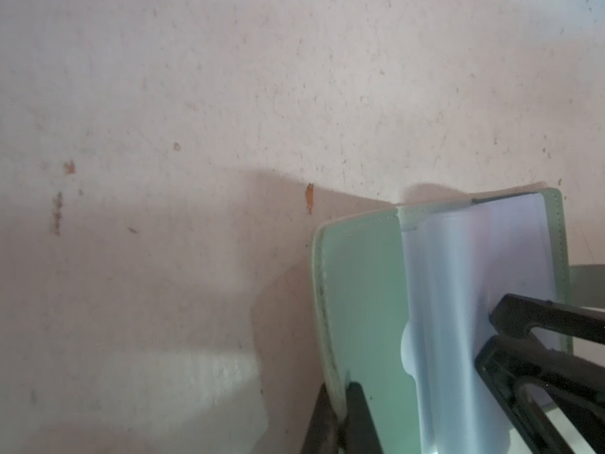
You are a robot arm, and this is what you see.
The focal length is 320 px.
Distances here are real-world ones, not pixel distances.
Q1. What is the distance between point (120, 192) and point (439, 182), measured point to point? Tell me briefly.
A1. Roughly 11.3 centimeters.

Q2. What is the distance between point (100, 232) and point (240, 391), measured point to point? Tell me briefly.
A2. Roughly 6.0 centimeters.

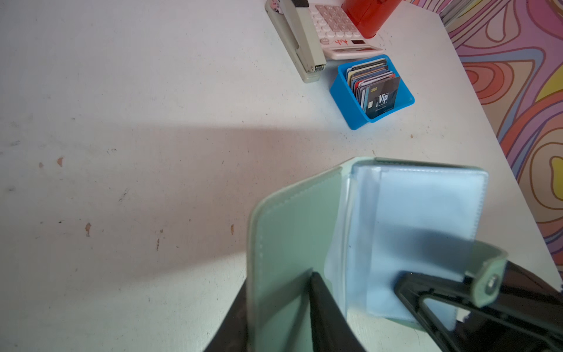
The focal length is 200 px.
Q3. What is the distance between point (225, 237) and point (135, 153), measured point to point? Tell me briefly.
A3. Roughly 12.2 centimeters.

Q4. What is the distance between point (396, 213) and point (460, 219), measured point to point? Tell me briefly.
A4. Roughly 3.3 centimeters.

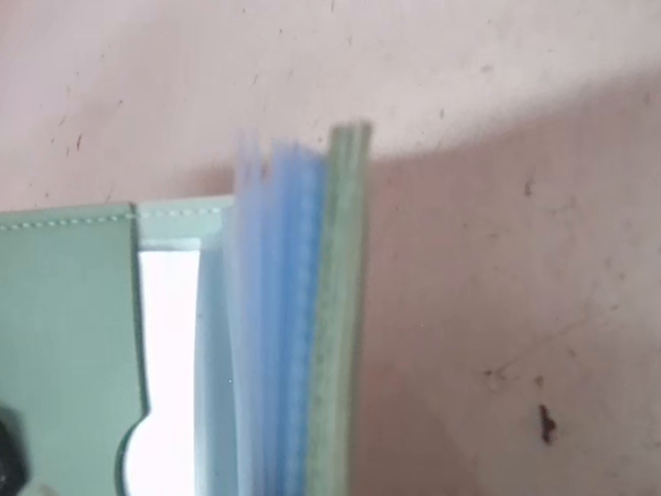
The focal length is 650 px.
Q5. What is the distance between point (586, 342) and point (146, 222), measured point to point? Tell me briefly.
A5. Roughly 8.5 centimeters.

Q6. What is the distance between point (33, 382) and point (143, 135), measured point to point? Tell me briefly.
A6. Roughly 14.6 centimeters.

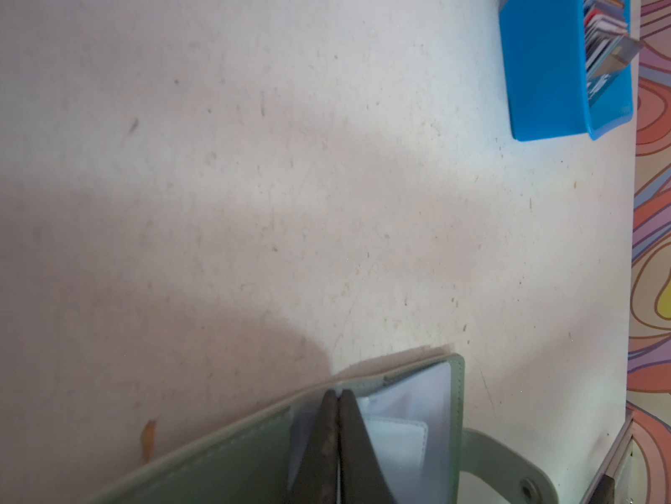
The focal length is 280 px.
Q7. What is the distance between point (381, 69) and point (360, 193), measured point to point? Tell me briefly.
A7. Roughly 4.9 centimeters.

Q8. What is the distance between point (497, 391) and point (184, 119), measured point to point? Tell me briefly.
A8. Roughly 21.6 centimeters.

